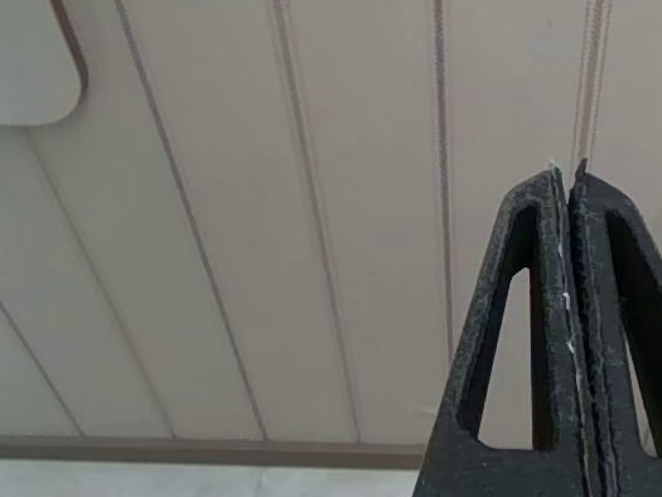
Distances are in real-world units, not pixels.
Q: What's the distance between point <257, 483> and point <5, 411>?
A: around 13.2 in
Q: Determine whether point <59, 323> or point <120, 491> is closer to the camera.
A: point <59, 323>
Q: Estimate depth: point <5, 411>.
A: around 46.4 in
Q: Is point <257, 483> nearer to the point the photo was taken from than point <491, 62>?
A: no
